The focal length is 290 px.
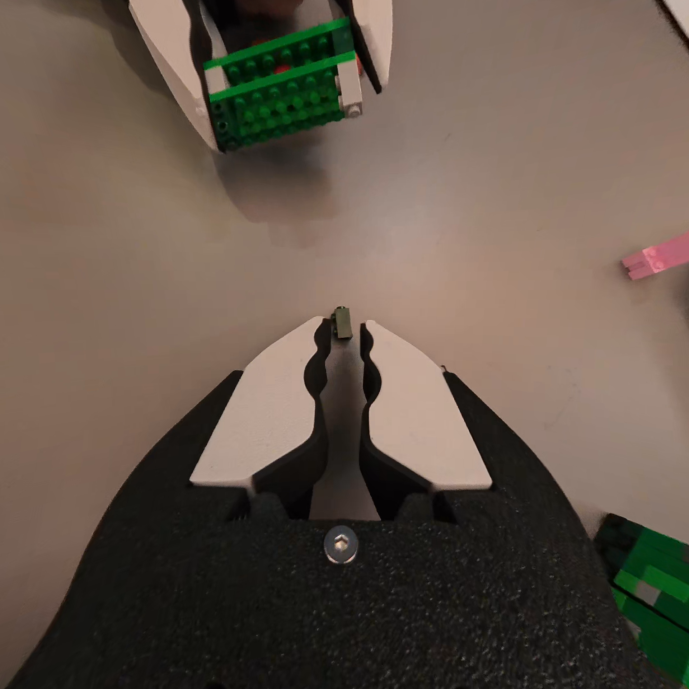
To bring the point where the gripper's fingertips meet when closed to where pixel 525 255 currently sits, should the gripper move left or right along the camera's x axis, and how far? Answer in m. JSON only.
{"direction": "right", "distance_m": 0.116}

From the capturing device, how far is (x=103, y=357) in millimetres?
143

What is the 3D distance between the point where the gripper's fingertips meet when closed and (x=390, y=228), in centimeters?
7.4

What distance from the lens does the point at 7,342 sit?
13.9cm

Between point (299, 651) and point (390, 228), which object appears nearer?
point (299, 651)

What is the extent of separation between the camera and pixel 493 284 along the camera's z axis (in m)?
0.178

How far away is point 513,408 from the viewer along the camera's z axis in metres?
0.165

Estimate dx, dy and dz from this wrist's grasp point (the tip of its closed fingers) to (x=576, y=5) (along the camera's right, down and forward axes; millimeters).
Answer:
(185, -259, 86)

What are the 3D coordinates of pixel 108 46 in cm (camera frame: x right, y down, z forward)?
(-14.1, -17.8, 17.2)

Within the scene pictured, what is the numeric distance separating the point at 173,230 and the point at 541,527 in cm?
19.4

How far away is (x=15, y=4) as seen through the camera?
169 millimetres

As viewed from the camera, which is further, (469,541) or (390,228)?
(390,228)

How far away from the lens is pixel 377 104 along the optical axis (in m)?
0.190

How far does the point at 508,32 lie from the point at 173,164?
0.260 metres

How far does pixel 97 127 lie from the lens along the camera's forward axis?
6.42 inches

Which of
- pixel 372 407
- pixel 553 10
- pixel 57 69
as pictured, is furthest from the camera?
pixel 553 10

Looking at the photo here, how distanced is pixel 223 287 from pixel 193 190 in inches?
2.38

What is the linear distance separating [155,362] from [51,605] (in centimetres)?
10.8

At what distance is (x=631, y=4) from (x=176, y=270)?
1.359ft

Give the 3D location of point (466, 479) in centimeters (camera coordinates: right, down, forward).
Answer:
(2.7, 3.0, 6.4)

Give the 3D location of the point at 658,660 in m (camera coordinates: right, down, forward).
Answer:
(0.120, 0.121, 0.111)

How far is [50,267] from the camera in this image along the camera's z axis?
0.482 ft

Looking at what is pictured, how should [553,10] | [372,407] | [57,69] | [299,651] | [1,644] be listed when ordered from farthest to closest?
1. [553,10]
2. [57,69]
3. [1,644]
4. [372,407]
5. [299,651]

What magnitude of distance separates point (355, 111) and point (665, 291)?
23.0cm

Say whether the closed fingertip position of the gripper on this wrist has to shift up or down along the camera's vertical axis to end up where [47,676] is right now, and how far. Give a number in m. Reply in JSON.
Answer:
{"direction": "down", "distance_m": 0.055}

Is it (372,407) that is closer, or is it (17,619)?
(372,407)

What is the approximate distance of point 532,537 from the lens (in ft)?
0.177
